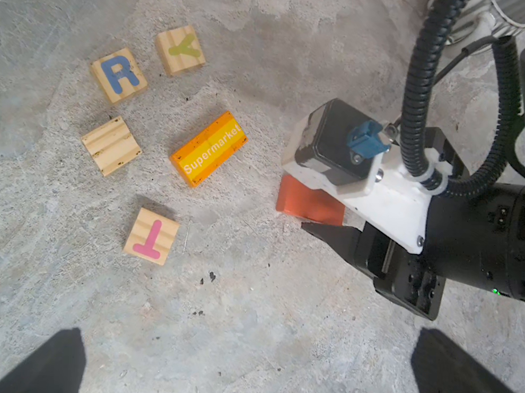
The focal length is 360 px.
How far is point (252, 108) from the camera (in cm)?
31.1
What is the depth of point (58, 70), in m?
0.25
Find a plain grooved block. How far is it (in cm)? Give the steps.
Pixel: (110, 143)
Edge pixels: (100, 126), (123, 164)
Size in the image = sqrt((123 - 100)^2 + (164 - 126)^2) = 44 px
True size ≈ 2.9 cm
Distance = focal length * true size / size in the image = 360 * 2.9 / 44 = 23.7 cm
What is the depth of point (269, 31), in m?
0.33
